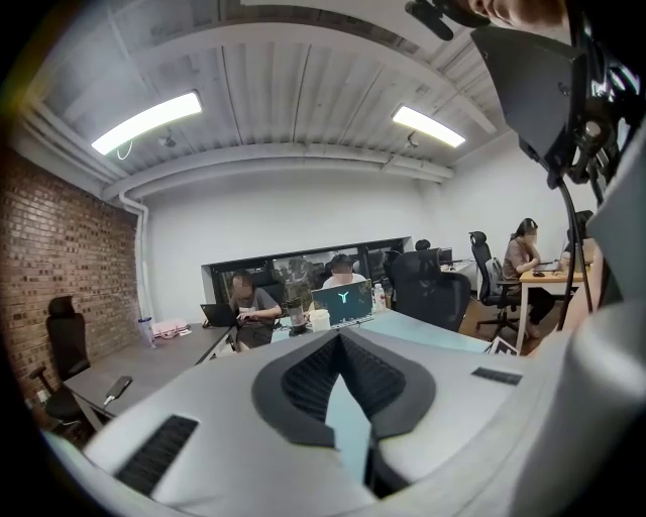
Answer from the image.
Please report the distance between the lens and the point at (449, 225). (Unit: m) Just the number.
2.37
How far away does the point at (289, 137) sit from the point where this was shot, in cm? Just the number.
166
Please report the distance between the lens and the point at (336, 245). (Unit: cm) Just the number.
218
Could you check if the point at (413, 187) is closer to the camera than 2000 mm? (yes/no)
No.
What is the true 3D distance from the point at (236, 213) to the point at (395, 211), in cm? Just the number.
250
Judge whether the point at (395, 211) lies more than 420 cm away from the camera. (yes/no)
No.
